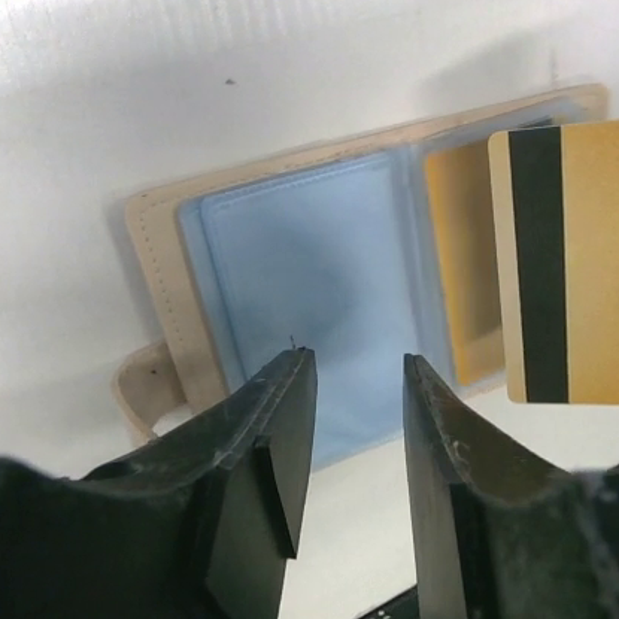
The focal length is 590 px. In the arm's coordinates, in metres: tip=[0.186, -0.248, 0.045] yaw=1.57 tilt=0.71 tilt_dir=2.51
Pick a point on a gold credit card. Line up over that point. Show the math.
Gold credit card: at (604, 205)
Going straight down, the gripper lands at: (311, 317)
Offset right in the image ≈ 0.061 m
Offset up in the image ≈ 0.038 m
Image right, in the arm's axes = (cos(yaw), sin(yaw)) = (cos(1.57), sin(1.57)) = (0.001, 1.000)
Image up, in the arm's axes = (-sin(yaw), cos(yaw)) = (-1.000, 0.001)
Move = offset right * image right + offset up * image up = 0.061 * (0.001, 1.000) + 0.038 * (-1.000, 0.001) = (-0.038, 0.061) m
Goal = tip + move = (0.186, -0.248) + (-0.038, 0.061) = (0.148, -0.187) m
Length of the move = sqrt((-0.038)^2 + 0.061^2) = 0.072 m
Already lined up (within 0.02 m)? 0.072 >= 0.02, so no
